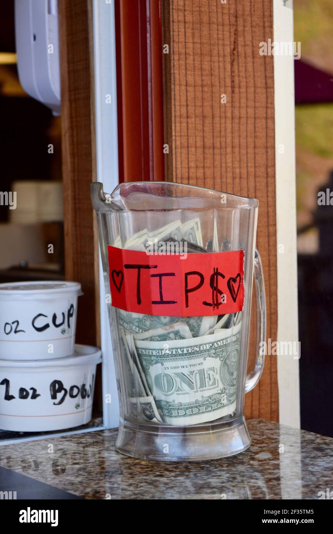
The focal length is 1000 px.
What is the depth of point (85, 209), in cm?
101.6
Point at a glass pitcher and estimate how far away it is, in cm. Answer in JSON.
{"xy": [180, 316], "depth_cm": 80.6}
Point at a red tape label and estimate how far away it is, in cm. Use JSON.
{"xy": [177, 282], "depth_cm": 80.6}
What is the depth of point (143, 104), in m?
0.943
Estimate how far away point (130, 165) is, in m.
0.952
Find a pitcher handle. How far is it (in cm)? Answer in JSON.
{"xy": [260, 325], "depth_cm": 90.2}
